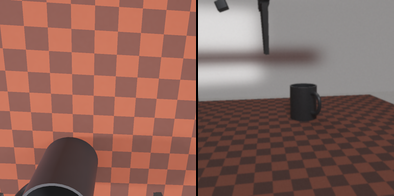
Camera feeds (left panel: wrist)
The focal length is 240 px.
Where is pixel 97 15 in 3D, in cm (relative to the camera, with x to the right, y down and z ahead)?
(0.0, -9.4, 28.0)

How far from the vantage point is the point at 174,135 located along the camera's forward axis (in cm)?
32.5

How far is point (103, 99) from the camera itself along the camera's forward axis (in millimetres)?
316

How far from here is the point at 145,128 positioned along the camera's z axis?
0.33 meters

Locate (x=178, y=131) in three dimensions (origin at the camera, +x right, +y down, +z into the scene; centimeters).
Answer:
(10.9, 4.5, 32.3)

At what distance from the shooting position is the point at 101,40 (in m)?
0.29

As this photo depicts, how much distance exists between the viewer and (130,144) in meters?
0.34

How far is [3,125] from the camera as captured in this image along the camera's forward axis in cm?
34.1

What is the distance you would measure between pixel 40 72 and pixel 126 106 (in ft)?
0.38

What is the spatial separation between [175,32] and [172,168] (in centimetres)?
19.0

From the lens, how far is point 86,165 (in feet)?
0.98

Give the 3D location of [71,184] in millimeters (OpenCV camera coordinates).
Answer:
(-26, 89, 257)

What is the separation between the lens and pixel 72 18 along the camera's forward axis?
0.28m

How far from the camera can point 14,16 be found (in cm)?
29.0
